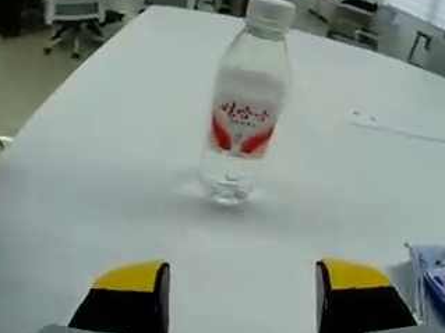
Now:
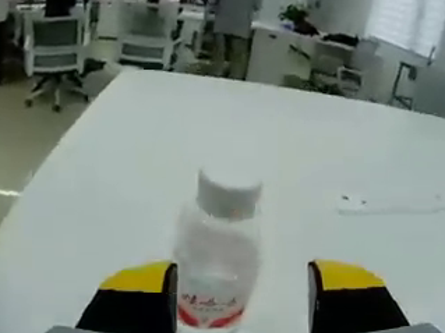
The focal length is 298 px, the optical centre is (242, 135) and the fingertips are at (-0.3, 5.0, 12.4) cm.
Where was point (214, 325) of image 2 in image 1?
[244, 149]
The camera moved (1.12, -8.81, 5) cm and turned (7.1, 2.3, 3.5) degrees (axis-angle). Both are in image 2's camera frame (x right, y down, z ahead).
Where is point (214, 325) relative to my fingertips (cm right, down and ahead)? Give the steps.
Same point in image 1: (244, 149)
Lens distortion: too large to triangulate
Depth ≈ 16.9 cm
Right of the camera ≈ -1.9 cm
Down from the camera ≈ 12.7 cm
From the fingertips = (right, down, depth) - fingertips = (-1.9, 12.7, 16.9) - (-0.3, 5.0, 12.4) = (-1.6, 7.7, 4.5) cm
Would the fingertips close on that exact spot? no
